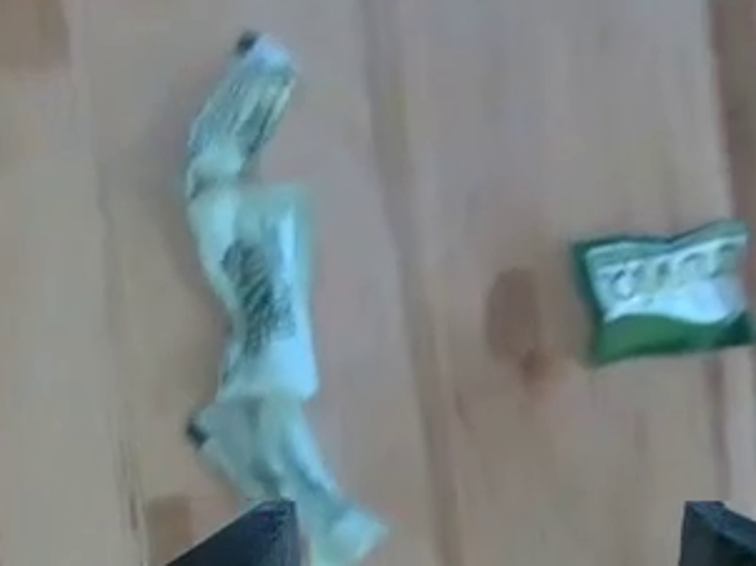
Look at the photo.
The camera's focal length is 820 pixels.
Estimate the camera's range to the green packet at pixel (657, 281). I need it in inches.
The green packet at pixel (657, 281) sits about 8.8 inches away.

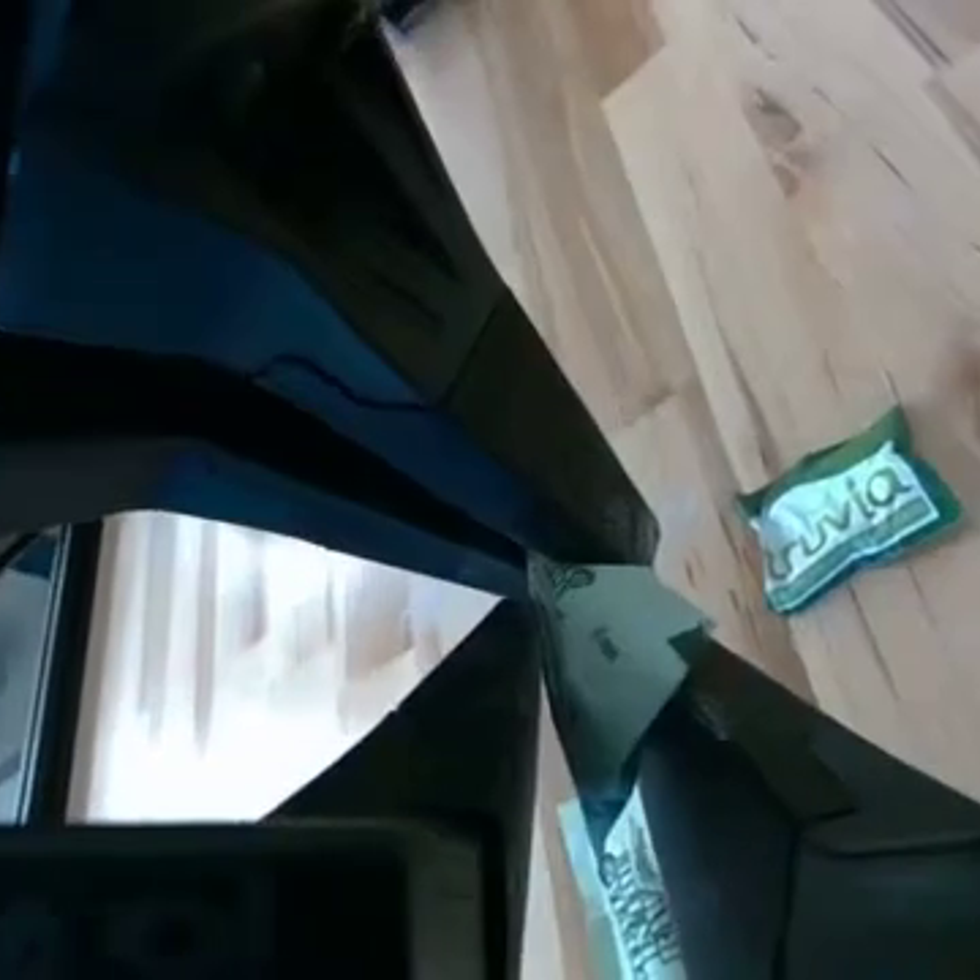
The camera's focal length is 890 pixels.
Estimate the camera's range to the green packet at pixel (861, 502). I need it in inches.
The green packet at pixel (861, 502) sits about 8.0 inches away.

